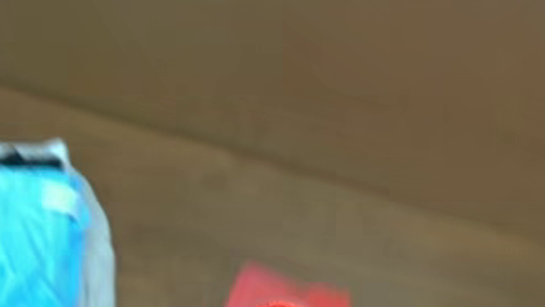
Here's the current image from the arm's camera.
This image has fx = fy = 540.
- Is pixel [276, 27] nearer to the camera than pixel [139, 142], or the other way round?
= pixel [276, 27]
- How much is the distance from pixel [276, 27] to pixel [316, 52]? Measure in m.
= 0.060
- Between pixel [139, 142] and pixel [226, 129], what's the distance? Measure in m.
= 0.130
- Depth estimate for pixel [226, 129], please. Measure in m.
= 0.815
